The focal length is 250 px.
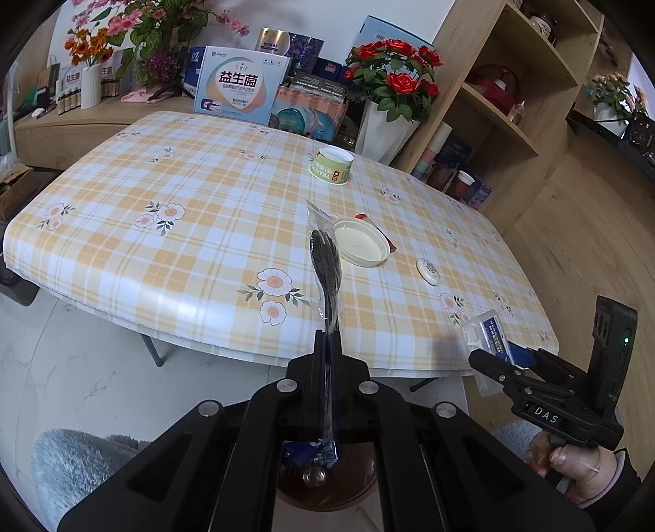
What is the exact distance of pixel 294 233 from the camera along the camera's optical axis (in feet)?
1.111

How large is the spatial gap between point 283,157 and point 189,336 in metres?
0.406

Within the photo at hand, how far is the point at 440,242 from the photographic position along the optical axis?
489 millimetres

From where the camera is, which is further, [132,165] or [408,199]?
[408,199]

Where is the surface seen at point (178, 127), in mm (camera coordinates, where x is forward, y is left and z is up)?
(453, 351, 346)

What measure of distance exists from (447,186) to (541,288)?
512mm

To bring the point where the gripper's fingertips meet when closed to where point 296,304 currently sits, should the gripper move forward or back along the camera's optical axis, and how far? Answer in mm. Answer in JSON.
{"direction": "forward", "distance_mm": 134}

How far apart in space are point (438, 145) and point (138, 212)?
797 millimetres

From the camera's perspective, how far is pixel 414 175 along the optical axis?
752 mm

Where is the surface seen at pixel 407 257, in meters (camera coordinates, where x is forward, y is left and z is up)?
(0.402, -0.136, 0.024)

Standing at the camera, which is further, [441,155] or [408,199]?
[441,155]

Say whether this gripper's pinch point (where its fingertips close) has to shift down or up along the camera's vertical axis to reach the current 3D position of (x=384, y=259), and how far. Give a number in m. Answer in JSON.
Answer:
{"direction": "up", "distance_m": 0.053}

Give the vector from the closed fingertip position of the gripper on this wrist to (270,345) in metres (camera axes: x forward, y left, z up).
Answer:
(0.107, 0.054, -0.038)

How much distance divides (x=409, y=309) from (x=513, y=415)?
765mm

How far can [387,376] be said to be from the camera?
0.277 metres

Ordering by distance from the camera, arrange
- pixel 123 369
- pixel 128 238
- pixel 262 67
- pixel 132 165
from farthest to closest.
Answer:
pixel 262 67
pixel 123 369
pixel 132 165
pixel 128 238

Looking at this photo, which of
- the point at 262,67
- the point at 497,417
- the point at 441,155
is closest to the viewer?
the point at 262,67

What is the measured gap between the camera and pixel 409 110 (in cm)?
52.6

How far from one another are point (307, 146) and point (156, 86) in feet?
2.454

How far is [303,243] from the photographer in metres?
0.333

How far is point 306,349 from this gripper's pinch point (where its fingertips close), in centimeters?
12.5

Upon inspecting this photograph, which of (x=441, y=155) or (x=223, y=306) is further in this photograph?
(x=441, y=155)

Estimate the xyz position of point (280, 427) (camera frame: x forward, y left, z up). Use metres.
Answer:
(0.064, 0.013, -0.046)

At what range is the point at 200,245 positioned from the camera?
268mm

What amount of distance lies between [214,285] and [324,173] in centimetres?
32.3

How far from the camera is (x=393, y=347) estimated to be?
0.910 feet

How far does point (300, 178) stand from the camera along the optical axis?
0.450 meters
